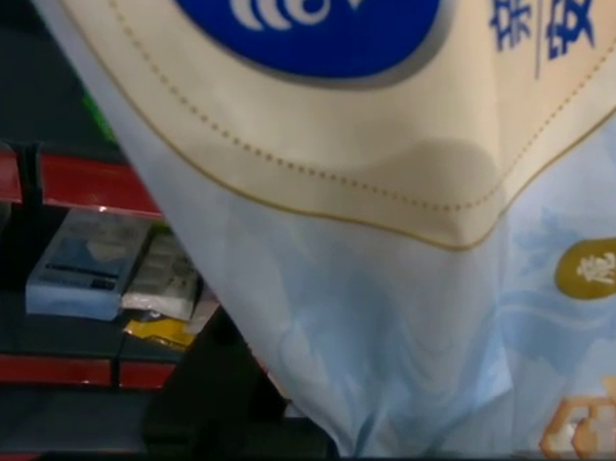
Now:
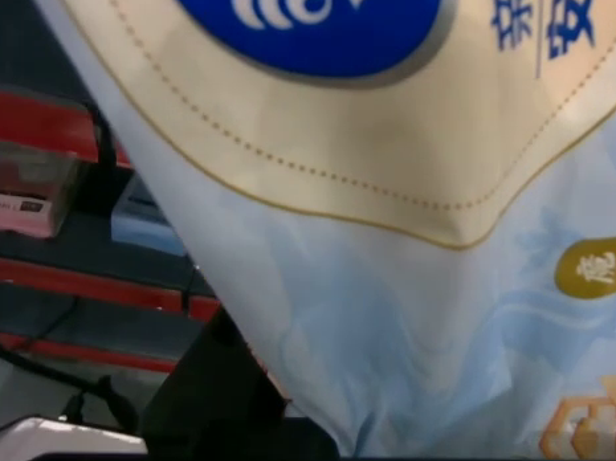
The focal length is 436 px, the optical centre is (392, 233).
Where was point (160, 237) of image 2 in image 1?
[85, 303]
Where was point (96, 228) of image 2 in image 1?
[6, 303]
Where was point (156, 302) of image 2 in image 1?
[80, 376]
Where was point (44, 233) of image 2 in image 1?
out of view
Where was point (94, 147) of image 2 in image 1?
[18, 190]
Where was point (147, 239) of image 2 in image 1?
[69, 307]
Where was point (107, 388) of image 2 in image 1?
out of view
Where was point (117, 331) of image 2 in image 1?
[26, 428]
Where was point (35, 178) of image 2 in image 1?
out of view
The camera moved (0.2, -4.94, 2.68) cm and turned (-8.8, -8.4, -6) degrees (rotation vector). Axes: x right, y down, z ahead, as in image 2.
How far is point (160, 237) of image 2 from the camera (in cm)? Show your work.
Match in image 1: (85, 303)
Lens distortion: small
Without the rotation = (85, 303) rotated by (8.8, 8.4, 6) degrees = (172, 206)
Shift in y = 206 − 237 = -31 px
Pixels from centre = 206 − 233 = -27 px
Depth = (focal length × move down − pixels from centre × move ahead) ÷ shift = (436 × (-4.94) − (-27) × 2.68) ÷ (-31) = (-2153.84 − (-72.36)) ÷ (-31) = -2081.48 ÷ (-31) = 67.1 cm
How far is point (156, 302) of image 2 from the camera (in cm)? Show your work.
Match in image 1: (80, 376)
Lens distortion: small
Without the rotation = (80, 376) rotated by (8.8, 8.4, 6) degrees = (167, 270)
Shift in y = 270 − 302 = -32 px
Pixels from centre = 270 − 233 = 37 px
Depth = (focal length × move down − pixels from centre × move ahead) ÷ shift = (436 × (-4.94) − 37 × 2.68) ÷ (-32) = (-2153.84 − 99.16) ÷ (-32) = -2253 ÷ (-32) = 70.4 cm
